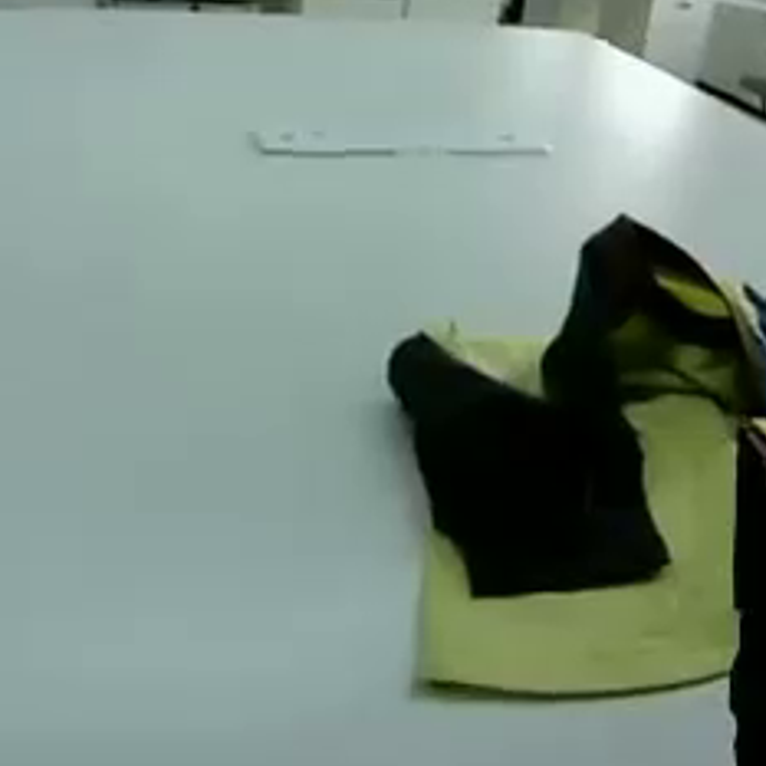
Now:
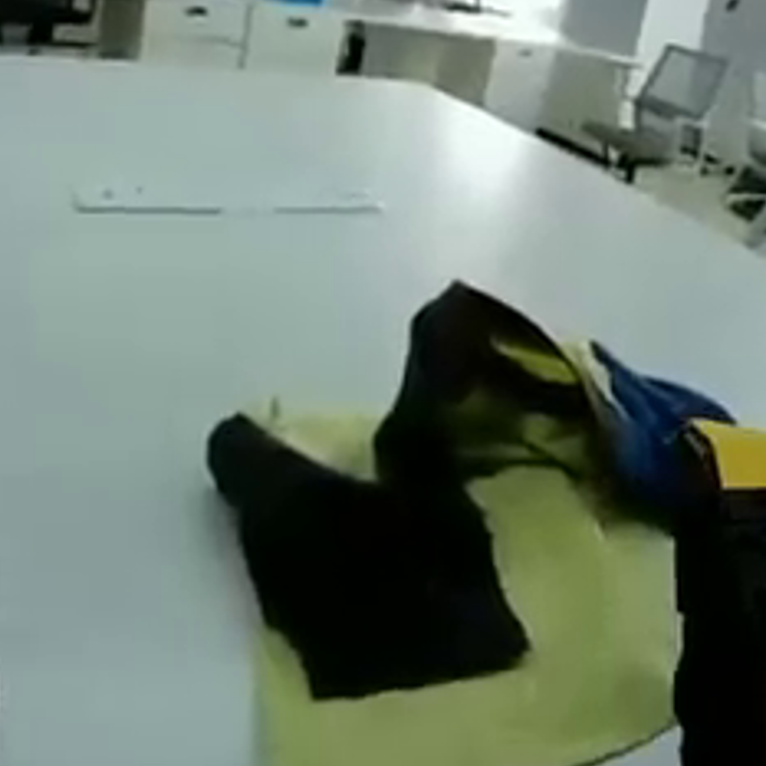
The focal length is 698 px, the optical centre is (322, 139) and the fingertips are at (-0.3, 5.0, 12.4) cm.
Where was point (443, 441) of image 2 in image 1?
[608, 364]
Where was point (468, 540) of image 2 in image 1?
[622, 459]
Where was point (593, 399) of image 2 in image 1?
[744, 334]
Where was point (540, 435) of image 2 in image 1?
[693, 365]
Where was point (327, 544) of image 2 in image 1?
[496, 455]
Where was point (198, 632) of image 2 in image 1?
[369, 533]
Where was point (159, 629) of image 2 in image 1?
[330, 531]
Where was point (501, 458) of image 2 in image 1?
[655, 385]
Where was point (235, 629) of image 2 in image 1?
[405, 530]
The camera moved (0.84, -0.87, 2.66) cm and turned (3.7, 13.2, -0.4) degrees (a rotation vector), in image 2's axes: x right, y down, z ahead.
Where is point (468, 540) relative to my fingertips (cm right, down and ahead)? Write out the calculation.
Same point in image 1: (622, 459)
Lens distortion: too large to triangulate
Estimated depth ~ 27.2 cm
Right of the camera ~ 6.6 cm
Down from the camera ~ 18.1 cm
Offset = (right, down, depth) - fingertips = (6.6, 18.1, 27.2) - (-0.3, 5.0, 12.4) = (6.9, 13.1, 14.8) cm
Is that point where the fingertips would close? no
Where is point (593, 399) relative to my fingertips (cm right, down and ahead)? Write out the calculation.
Same point in image 1: (744, 334)
Lens distortion: too large to triangulate
Estimated depth ~ 31.4 cm
Right of the camera ~ 13.6 cm
Down from the camera ~ 13.0 cm
Offset = (right, down, depth) - fingertips = (13.6, 13.0, 31.4) - (-0.3, 5.0, 12.4) = (13.9, 8.0, 19.0) cm
Is that point where the fingertips would close? no
